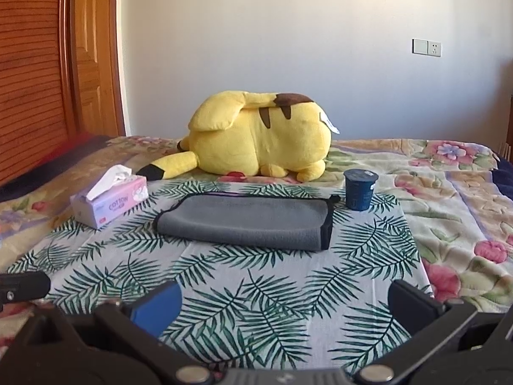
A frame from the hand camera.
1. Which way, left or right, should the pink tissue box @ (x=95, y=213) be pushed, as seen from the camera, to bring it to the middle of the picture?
Right.
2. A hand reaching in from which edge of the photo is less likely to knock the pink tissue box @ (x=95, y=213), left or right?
Right.
